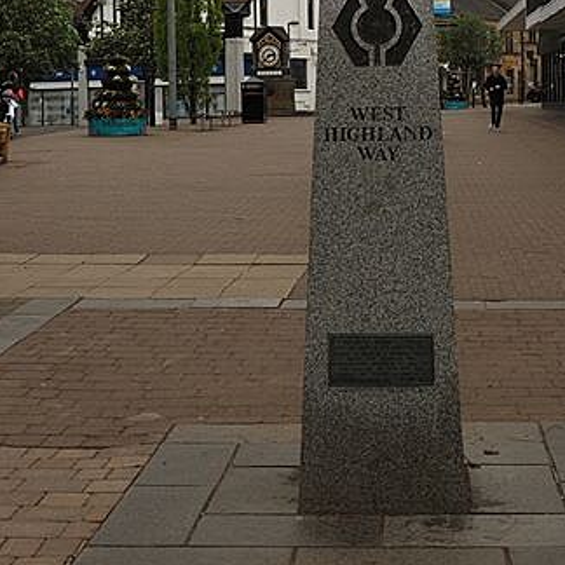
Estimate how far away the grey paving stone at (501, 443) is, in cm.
547.3
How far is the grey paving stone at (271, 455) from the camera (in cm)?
535.5
